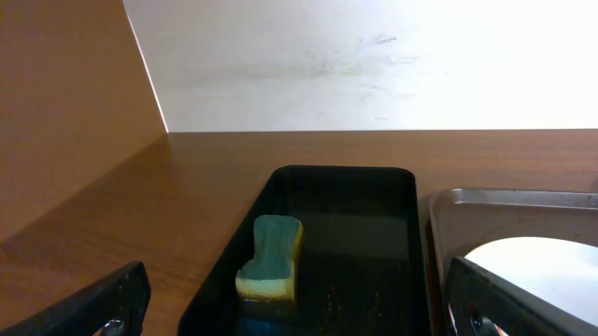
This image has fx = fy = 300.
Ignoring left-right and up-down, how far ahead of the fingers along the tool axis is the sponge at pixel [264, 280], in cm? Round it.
about 13 cm
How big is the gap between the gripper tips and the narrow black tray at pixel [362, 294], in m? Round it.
about 0.22 m
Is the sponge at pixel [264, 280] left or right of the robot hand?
left
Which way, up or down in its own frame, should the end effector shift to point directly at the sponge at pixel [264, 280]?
down
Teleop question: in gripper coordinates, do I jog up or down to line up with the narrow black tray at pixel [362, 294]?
down
